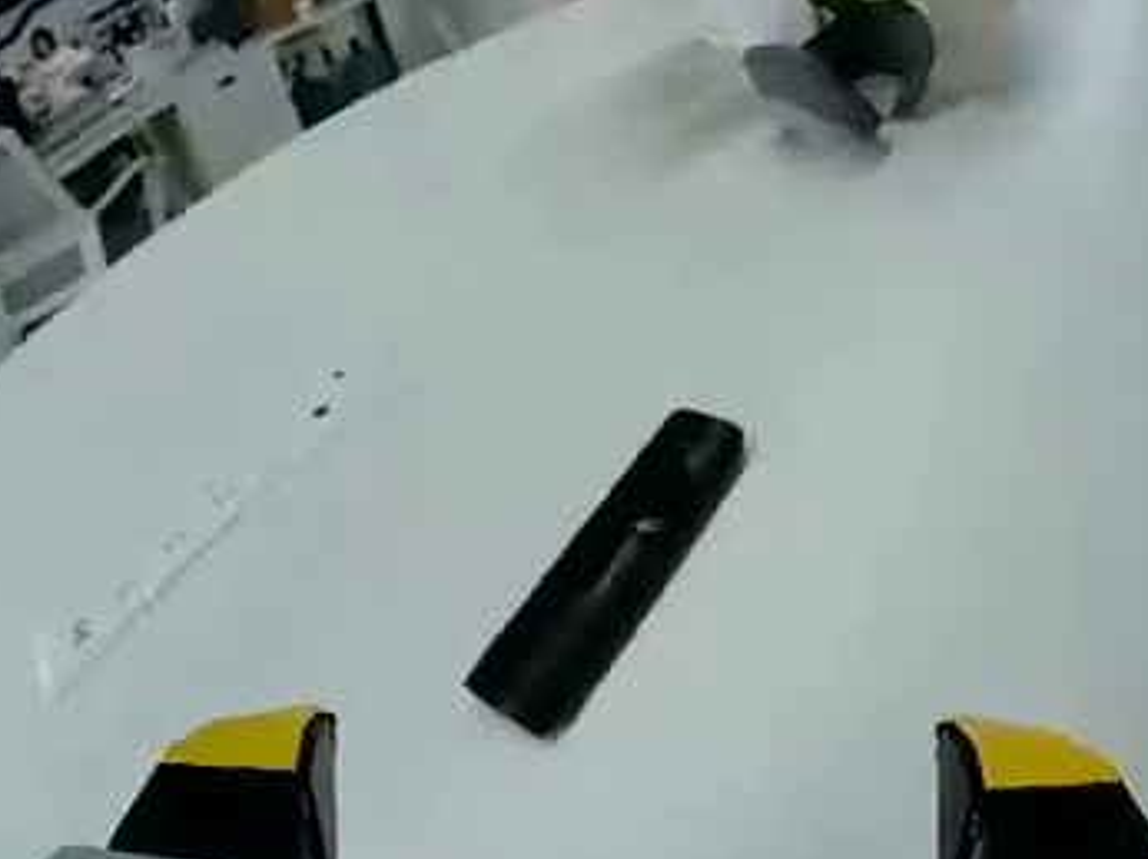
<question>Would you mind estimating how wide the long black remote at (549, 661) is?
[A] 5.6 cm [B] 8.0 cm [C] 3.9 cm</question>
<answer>[C]</answer>
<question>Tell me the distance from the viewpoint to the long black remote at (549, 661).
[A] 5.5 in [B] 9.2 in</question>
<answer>[B]</answer>
